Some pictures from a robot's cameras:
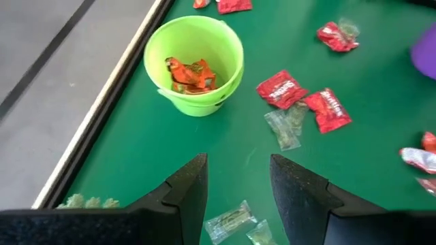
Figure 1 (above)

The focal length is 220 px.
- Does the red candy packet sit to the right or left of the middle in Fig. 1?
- right
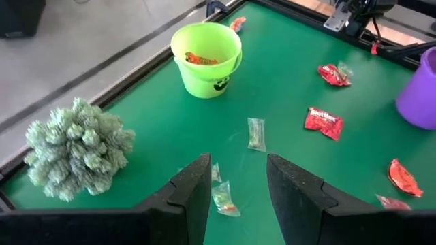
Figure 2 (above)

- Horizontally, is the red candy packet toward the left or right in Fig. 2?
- right
